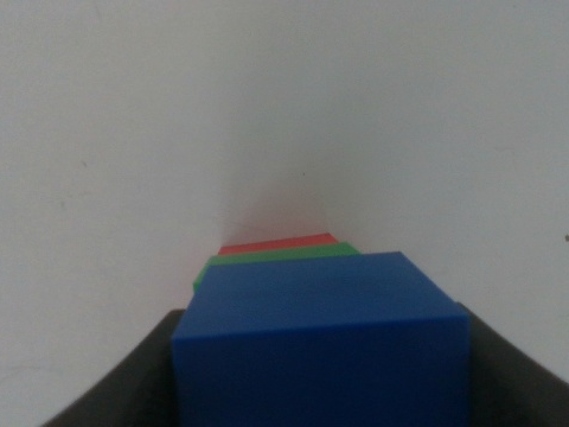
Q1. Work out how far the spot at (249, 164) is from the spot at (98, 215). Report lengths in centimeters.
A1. 7

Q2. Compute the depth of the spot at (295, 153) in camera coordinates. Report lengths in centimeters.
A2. 25

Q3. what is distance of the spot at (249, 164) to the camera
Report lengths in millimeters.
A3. 249

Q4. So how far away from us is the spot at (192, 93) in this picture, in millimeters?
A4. 246

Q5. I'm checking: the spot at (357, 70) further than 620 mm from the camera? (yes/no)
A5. No.

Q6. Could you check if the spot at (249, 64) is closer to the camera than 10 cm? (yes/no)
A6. No.

